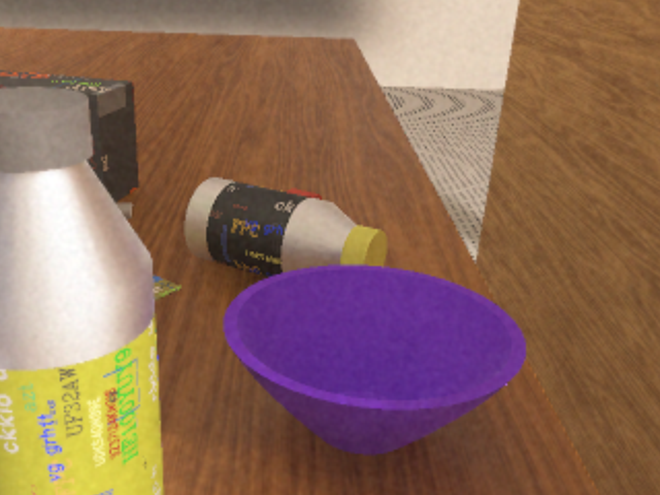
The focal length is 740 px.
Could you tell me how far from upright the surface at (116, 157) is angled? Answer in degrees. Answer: 0°
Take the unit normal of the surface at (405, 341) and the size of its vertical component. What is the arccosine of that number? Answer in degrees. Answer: 51°
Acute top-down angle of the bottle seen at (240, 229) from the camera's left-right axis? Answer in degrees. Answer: 27°
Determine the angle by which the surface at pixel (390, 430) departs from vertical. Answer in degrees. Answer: 38°
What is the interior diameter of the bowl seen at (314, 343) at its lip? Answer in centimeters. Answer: 10.0 cm
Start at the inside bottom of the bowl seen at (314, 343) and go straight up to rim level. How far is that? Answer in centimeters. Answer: 4.1 cm
